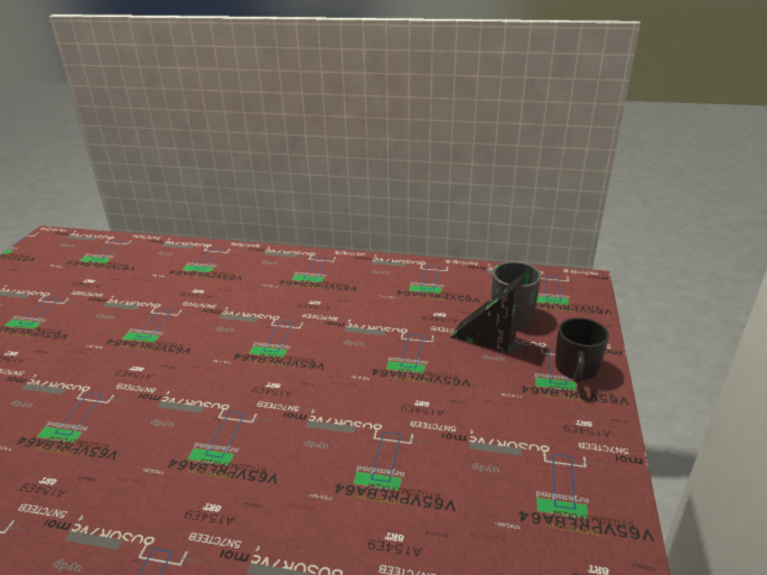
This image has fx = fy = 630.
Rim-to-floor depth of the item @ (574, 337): 7 centimeters
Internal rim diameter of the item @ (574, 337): 7 centimeters
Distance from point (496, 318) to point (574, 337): 13 centimeters
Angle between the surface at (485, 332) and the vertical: 0°
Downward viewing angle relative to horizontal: 33°
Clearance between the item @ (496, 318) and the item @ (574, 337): 7 centimeters
